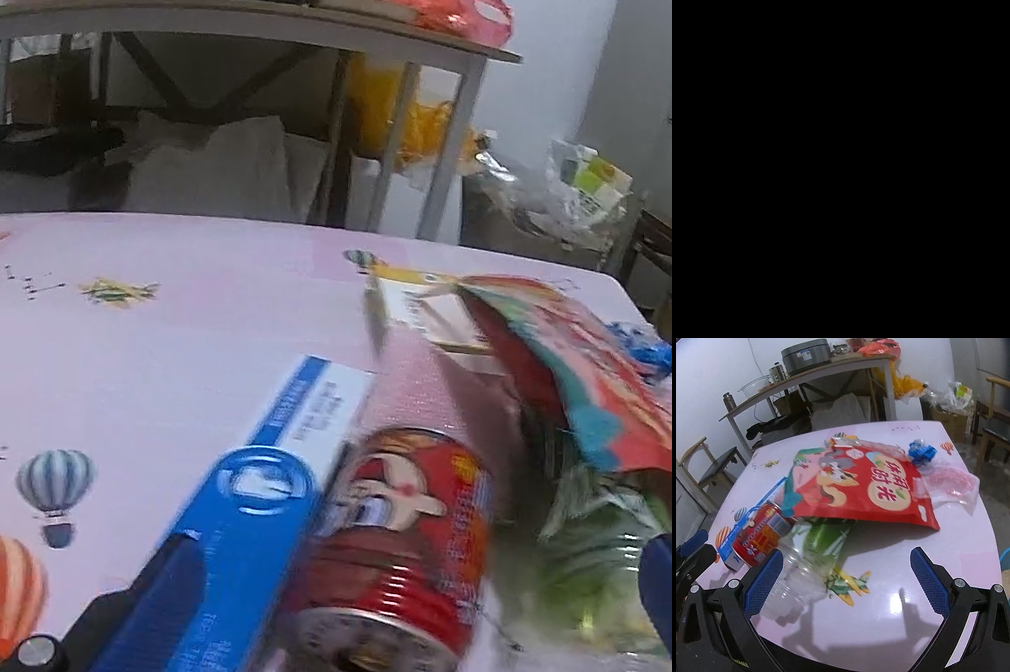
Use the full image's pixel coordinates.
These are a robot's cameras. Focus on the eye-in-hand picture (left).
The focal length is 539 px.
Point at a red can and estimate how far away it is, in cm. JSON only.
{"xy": [394, 559], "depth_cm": 15.6}
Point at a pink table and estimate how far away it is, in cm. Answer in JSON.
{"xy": [66, 349], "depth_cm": 29.4}
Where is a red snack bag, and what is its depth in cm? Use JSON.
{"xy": [591, 392], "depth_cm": 21.4}
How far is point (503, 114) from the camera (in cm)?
197.2
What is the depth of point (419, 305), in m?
0.37
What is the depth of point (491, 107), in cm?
194.7
